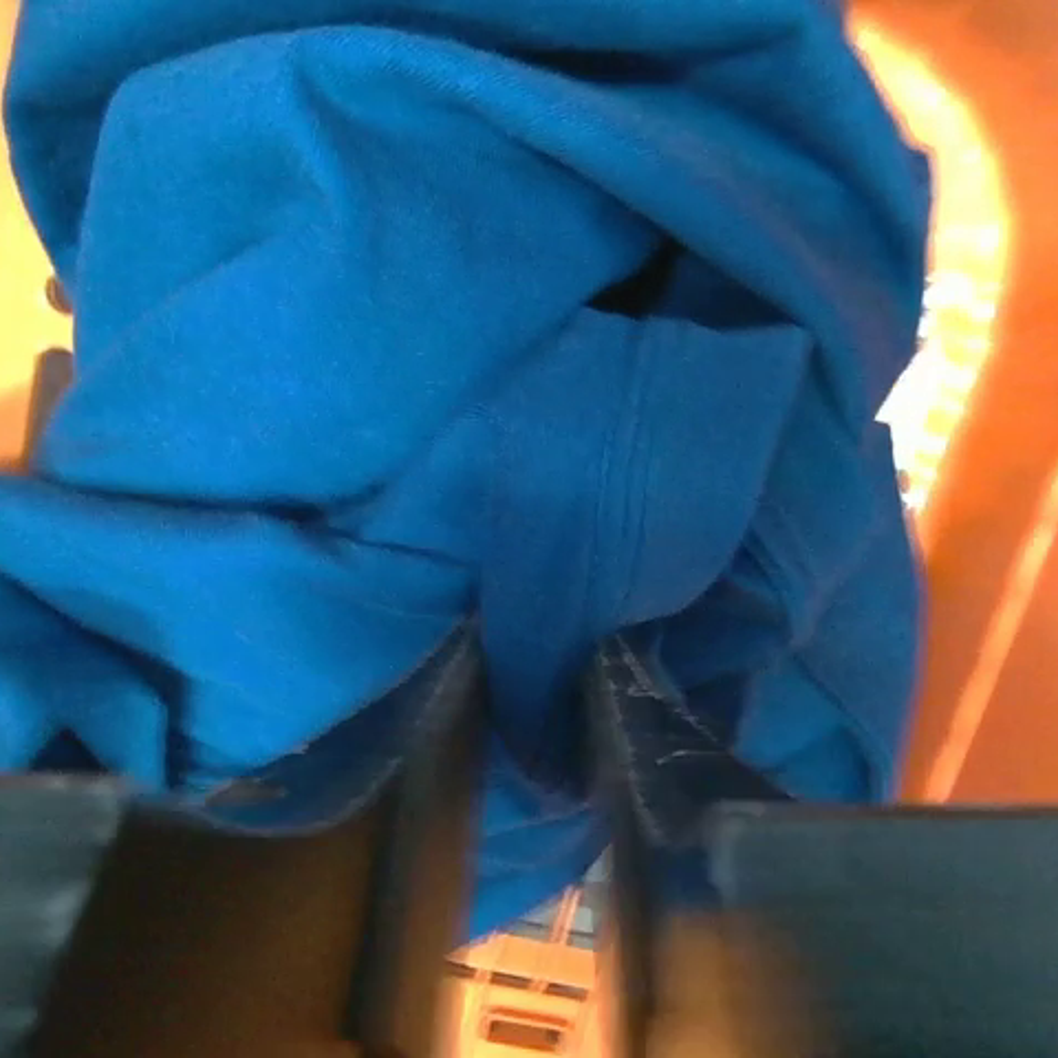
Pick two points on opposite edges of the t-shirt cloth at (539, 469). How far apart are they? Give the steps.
Physical span: about 15.0 cm
Endpoints: (31, 469), (891, 469)
Apparent span = 891 - 31 = 860 px
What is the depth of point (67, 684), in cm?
13.9
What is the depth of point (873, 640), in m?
0.171
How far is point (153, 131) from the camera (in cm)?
12.4
